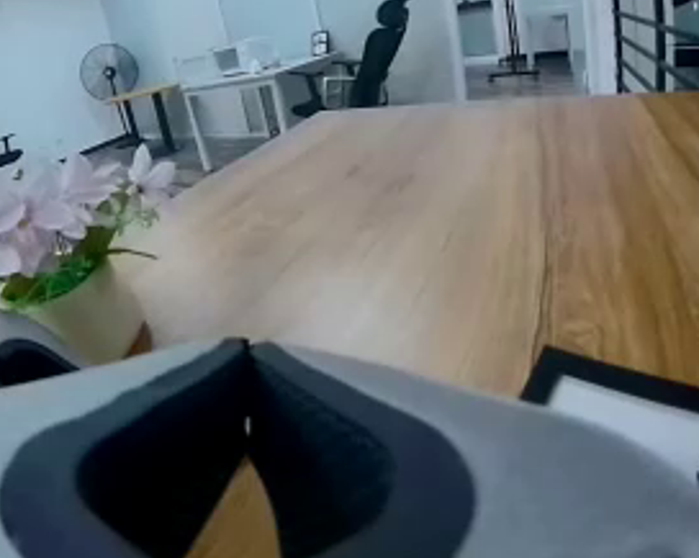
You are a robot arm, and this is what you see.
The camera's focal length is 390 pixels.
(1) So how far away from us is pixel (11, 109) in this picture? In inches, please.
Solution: 125.3 inches
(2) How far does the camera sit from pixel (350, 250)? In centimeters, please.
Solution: 40.7 centimeters
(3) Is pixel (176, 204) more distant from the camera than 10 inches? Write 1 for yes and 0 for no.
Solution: 1
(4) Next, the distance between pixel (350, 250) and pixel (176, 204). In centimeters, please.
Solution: 33.4 centimeters
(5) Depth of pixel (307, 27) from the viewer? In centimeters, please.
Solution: 283.4 centimeters
